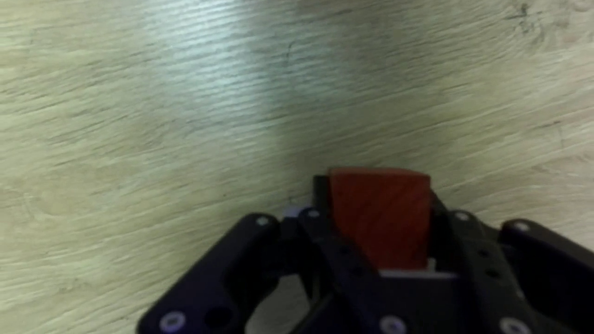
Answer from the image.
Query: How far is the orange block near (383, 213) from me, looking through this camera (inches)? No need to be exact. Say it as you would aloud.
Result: Five inches.
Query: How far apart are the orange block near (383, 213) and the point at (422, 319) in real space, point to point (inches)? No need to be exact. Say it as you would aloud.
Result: Two inches.
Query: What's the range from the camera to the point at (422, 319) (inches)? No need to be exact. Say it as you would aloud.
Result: Three inches.
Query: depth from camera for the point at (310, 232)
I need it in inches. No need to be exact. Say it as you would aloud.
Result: Four inches.
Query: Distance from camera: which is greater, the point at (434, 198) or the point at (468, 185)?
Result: The point at (468, 185).
